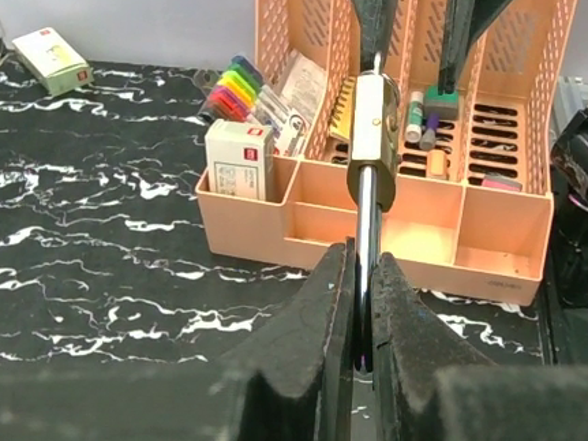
Query: Find the real distance, not the image one, between the small white box at <239, 142> and the orange slotted organiser tray at <464, 231>.
Result: Estimated: 23.7 cm.
Query: Give me the range from the camera to the orange slotted organiser tray.
Result: I'd estimate 59.4 cm.
Query: Would a 9.2 cm slot accommodate the small white box at <239, 142> widthwise?
Result: yes
Query: Let me know the depth of the small white box at <239, 142>.
Result: 52.6 cm, roughly.
